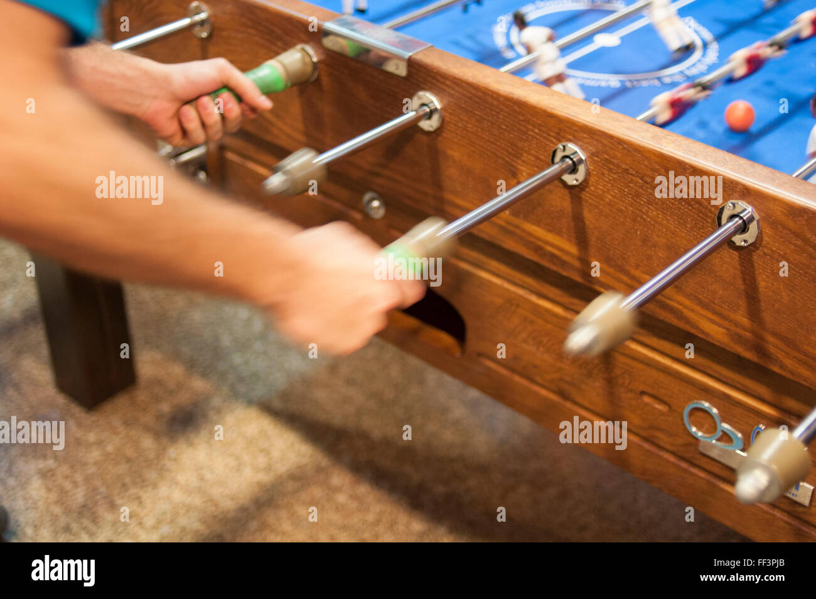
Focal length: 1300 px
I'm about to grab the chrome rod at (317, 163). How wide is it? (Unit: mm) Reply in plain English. The true width of the chrome rod at (317, 163) is 15 mm.
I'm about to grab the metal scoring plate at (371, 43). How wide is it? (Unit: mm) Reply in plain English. The true width of the metal scoring plate at (371, 43) is 52 mm.
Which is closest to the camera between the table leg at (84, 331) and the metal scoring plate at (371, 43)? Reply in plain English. Between the table leg at (84, 331) and the metal scoring plate at (371, 43), the one that comes first in depth is the metal scoring plate.
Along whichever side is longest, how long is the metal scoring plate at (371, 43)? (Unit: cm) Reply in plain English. The real-world length of the metal scoring plate at (371, 43) comes to approximately 14.0 cm.
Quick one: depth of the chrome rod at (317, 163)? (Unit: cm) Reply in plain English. Measured from the camera, the chrome rod at (317, 163) is 159.7 cm away.
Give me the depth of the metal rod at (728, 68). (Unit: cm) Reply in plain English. The metal rod at (728, 68) appears at a camera distance of 180.9 cm.
